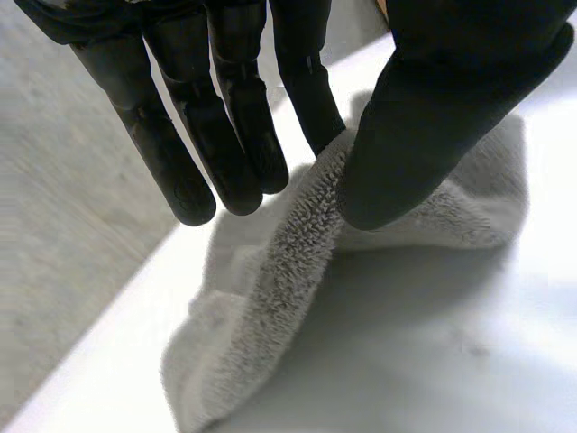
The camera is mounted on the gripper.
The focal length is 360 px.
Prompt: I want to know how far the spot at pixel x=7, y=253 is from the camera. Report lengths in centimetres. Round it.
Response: 60

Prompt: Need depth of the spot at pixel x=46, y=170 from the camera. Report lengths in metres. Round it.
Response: 0.64

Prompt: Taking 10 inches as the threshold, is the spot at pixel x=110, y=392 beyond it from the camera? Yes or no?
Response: Yes

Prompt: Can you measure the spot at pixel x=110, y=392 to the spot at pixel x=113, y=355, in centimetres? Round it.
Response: 8

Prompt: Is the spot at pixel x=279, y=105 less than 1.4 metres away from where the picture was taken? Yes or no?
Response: Yes

